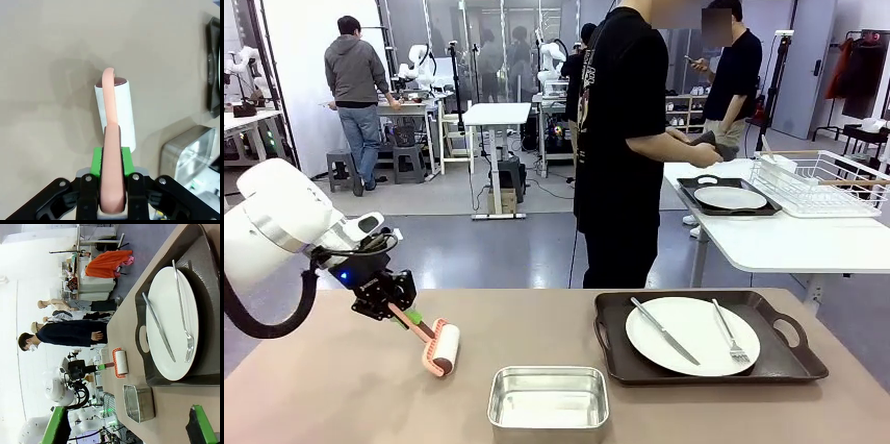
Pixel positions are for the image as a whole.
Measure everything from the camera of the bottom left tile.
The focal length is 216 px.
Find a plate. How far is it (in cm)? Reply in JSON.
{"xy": [172, 323], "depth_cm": 48.9}
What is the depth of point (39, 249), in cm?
355.9
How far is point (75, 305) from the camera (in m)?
4.234
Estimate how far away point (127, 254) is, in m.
3.188
